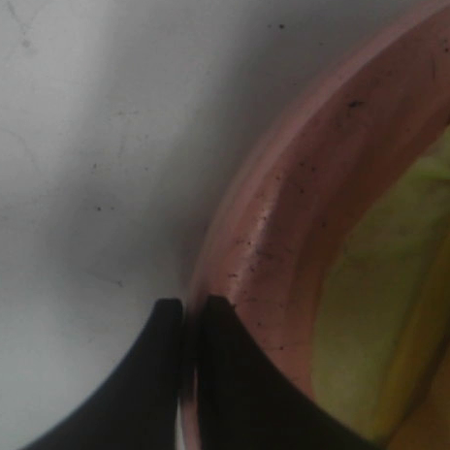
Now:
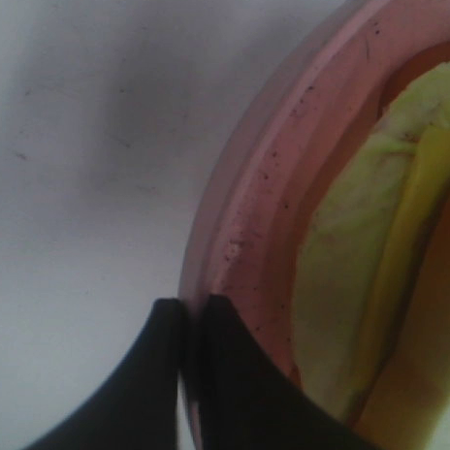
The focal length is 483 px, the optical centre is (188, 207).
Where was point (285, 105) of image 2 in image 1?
moved
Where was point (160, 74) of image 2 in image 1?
[150, 179]
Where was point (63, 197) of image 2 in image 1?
[30, 369]
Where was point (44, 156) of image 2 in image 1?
out of view
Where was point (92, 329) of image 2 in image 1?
out of view
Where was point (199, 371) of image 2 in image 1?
on the gripper
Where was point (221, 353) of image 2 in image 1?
on the gripper
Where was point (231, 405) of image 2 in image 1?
on the gripper
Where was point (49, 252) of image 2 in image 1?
[25, 439]
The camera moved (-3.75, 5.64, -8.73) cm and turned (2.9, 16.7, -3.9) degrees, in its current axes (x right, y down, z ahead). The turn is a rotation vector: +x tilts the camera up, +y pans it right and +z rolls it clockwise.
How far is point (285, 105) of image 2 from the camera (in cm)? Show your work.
Match in image 1: it moved, so can't triangulate
Depth ≈ 10.5 cm
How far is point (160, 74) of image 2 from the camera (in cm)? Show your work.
Match in image 1: (150, 179)
Lens distortion: small
With the camera's turn undone = (150, 179) rotated by (-2.9, -16.7, 3.9) degrees = (2, 195)
Parallax in x = 2 − 160 = -158 px
Pixels from centre = 2 − 188 = -186 px
Depth = (focal length × move right − pixels from centre × move ahead) ÷ parallax = (483 × (-3.75) − (-186) × (-8.73)) ÷ (-158) = (-1811.25 − 1623.78) ÷ (-158) = -3435.03 ÷ (-158) = 21.7 cm
